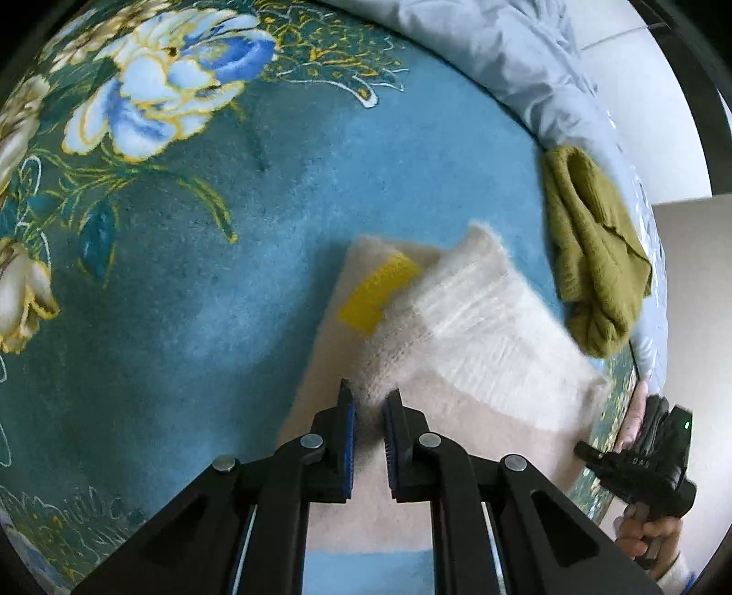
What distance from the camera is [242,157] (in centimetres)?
14.4

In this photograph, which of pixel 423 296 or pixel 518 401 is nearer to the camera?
pixel 423 296

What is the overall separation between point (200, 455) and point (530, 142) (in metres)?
0.467

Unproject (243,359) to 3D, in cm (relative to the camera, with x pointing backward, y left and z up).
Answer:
(-14.9, 7.1, -2.6)

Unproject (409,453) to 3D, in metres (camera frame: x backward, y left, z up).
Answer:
(-0.072, -0.012, -0.039)

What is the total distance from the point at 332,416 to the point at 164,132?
0.198 metres

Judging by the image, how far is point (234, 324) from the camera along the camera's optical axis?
147 mm

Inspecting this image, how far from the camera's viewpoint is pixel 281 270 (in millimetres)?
159

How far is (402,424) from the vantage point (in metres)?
0.085

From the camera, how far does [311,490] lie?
0.062 m

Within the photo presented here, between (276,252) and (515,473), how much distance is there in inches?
6.17

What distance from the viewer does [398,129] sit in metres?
0.189

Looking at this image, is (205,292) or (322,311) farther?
(322,311)

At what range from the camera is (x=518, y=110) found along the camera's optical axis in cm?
24.1

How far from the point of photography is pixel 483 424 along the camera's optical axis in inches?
6.83

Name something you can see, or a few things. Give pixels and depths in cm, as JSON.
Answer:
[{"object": "flowered blanket", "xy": [182, 274], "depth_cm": 13.3}]

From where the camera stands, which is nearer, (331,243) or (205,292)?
(205,292)

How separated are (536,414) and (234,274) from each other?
0.263 meters
